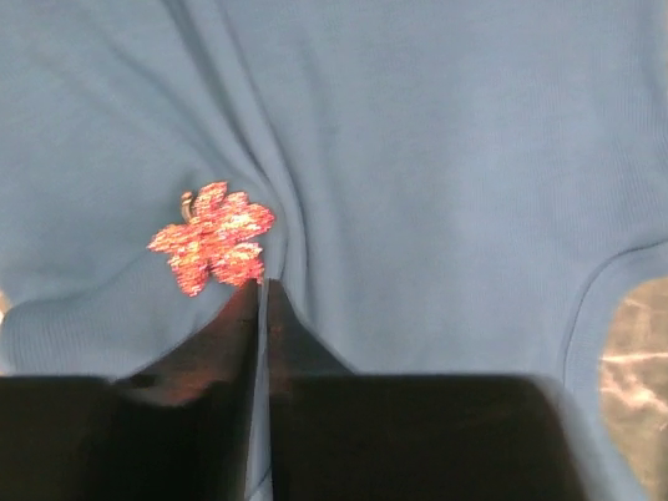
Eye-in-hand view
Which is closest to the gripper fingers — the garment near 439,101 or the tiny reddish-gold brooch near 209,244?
Of the tiny reddish-gold brooch near 209,244 and the garment near 439,101, the fingertips are closer to the tiny reddish-gold brooch.
